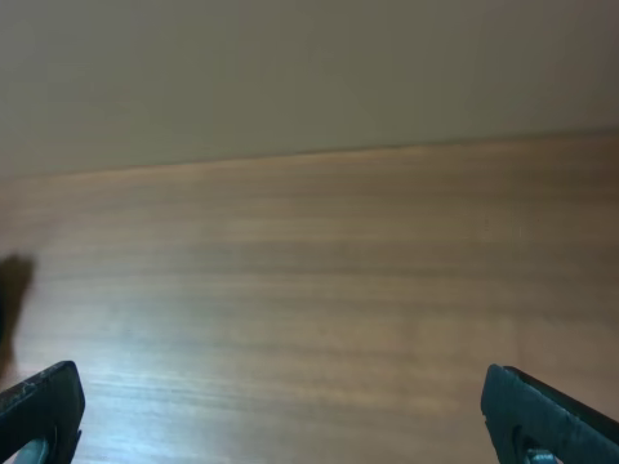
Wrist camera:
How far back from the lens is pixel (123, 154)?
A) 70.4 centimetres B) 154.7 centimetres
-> A
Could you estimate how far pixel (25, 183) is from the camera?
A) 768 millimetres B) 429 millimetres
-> A
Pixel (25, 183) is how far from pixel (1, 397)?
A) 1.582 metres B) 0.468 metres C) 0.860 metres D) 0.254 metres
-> C
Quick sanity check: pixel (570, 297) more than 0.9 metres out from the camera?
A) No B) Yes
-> A
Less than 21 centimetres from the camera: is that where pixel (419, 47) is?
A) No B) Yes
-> A
